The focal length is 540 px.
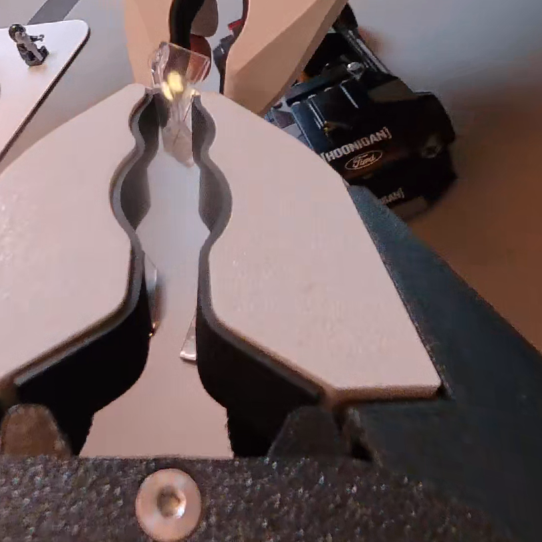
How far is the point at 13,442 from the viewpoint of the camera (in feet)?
0.194

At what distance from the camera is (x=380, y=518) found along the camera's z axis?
0.190 feet

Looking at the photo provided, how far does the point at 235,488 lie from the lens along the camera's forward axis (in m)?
0.057

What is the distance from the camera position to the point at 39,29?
415mm

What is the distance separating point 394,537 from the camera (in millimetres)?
57

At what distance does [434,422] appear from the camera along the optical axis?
70mm

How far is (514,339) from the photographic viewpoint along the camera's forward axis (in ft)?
0.261

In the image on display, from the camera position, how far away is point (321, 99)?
9.15 inches

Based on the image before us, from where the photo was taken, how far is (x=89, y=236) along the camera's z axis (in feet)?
0.265
